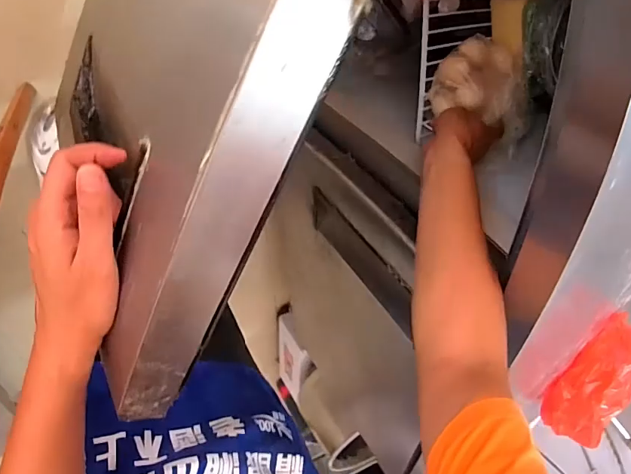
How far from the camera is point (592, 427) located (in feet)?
2.420

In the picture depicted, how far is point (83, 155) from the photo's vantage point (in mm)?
279

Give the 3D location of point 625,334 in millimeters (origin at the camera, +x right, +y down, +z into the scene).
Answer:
(609, 184, 735)

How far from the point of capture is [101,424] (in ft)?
1.541

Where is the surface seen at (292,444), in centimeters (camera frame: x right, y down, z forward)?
(-2.5, 28.1, 58.2)

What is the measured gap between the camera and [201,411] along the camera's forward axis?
0.566 meters

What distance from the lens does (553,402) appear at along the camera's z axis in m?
0.774

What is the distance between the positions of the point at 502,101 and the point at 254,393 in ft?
1.791

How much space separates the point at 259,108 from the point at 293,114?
0.018m

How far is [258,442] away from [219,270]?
38.3 cm

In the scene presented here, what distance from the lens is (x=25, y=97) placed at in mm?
663

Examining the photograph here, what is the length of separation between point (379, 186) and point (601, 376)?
58.2 centimetres

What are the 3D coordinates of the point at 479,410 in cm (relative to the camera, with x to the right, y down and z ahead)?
(12.9, 13.2, 32.4)

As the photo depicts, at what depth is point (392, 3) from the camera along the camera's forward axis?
671mm

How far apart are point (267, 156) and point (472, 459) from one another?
0.824 feet

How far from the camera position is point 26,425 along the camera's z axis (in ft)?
0.873

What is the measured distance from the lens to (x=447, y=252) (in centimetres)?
43.9
